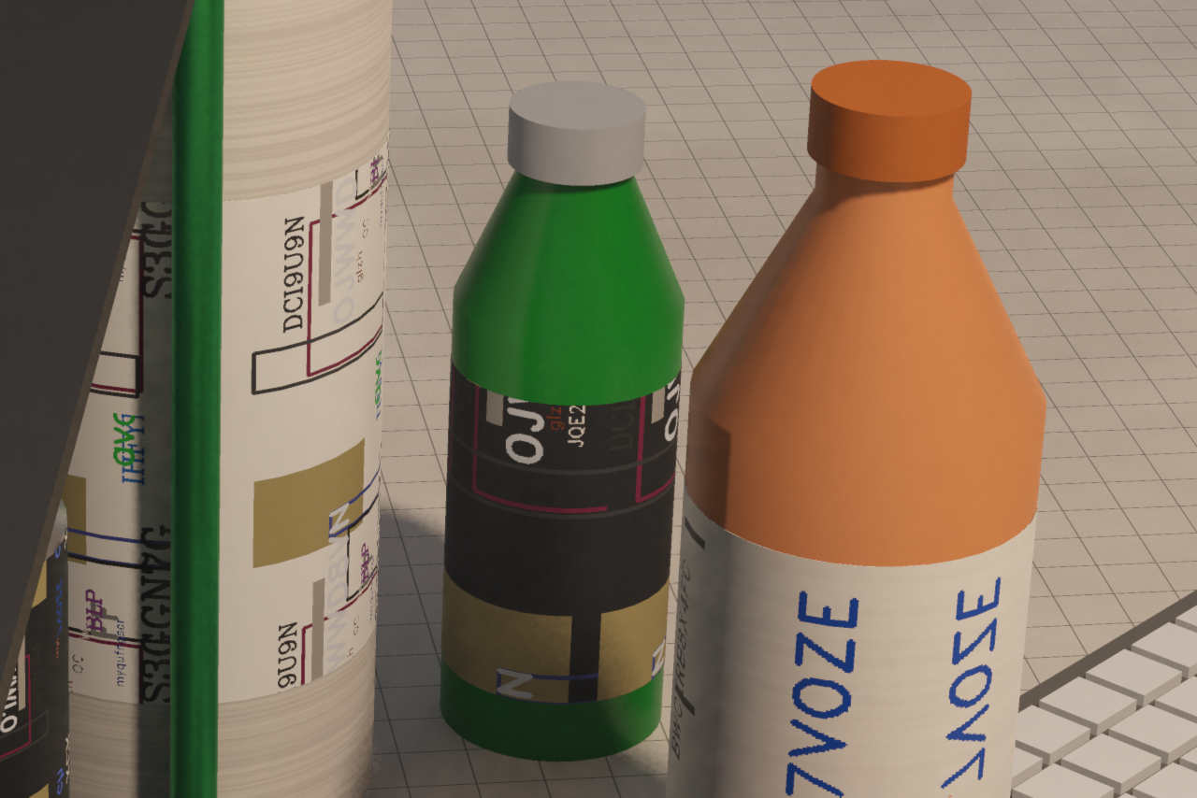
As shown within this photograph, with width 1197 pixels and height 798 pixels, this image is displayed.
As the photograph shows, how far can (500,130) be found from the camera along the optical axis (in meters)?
1.357

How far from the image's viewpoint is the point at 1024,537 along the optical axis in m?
0.838

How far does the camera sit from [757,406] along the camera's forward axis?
0.820 metres

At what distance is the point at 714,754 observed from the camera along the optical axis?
2.790ft

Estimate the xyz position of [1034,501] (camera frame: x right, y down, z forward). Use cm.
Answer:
(8.4, 2.0, 84.1)

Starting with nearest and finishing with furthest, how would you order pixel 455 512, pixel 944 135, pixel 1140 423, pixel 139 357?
pixel 944 135 < pixel 139 357 < pixel 455 512 < pixel 1140 423

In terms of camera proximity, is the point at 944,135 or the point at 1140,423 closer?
the point at 944,135

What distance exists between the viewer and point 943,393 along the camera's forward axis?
81.4cm

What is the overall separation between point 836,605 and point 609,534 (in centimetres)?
15.8

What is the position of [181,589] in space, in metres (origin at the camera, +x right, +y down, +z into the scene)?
(-0.086, 0.039, 0.906)

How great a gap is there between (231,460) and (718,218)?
1.351 feet

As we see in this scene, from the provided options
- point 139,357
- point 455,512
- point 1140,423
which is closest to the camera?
point 139,357

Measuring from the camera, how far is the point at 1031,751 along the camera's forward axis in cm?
97.8

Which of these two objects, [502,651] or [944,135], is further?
[502,651]

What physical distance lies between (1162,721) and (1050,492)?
0.155m

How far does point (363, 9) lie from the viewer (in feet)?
2.919

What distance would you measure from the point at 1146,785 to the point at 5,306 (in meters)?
0.357

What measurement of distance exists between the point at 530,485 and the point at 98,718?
109 millimetres

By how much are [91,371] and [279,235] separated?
212 mm

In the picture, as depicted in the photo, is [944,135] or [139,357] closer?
[944,135]

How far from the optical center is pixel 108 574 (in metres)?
0.918

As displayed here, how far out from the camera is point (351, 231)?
90.7 centimetres

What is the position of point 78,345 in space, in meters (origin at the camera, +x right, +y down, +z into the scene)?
(-0.081, -0.008, 0.684)
